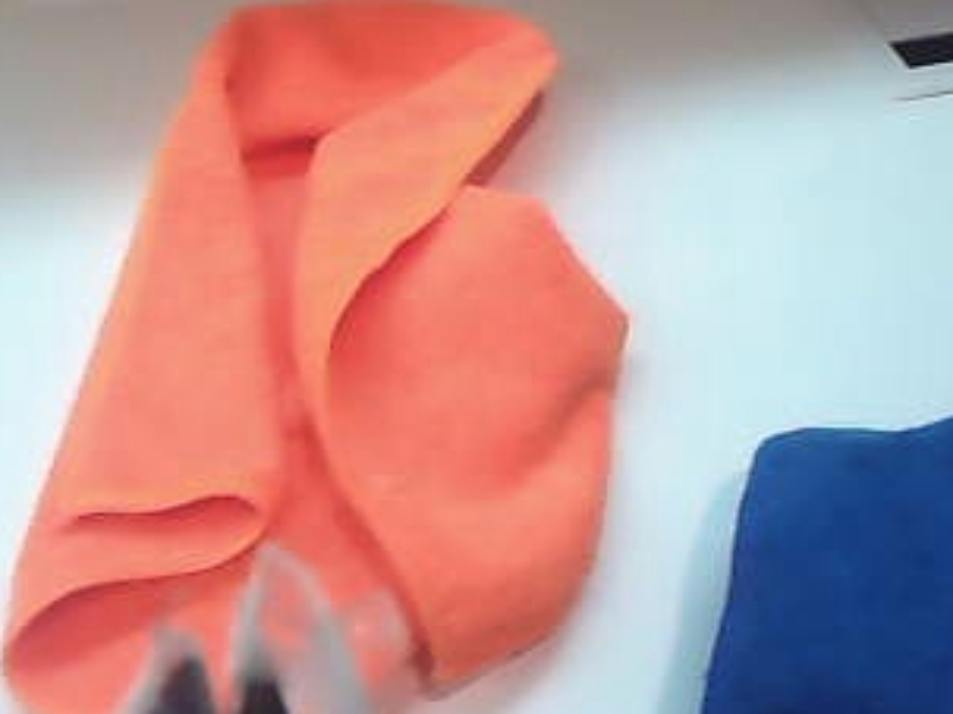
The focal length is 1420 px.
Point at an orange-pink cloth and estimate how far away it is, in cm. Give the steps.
Position in the image: (331, 341)
Opposite edges: (95, 343), (610, 428)
Size in pixels = √((610 − 95)² + (428 − 343)²) = 522 px
True size ≈ 14.8 cm
Distance = focal length × true size / size in pixels = 1420 × 14.8 / 522 = 40.3 cm
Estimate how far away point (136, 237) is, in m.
0.437
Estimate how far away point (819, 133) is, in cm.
49.3
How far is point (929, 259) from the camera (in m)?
0.455
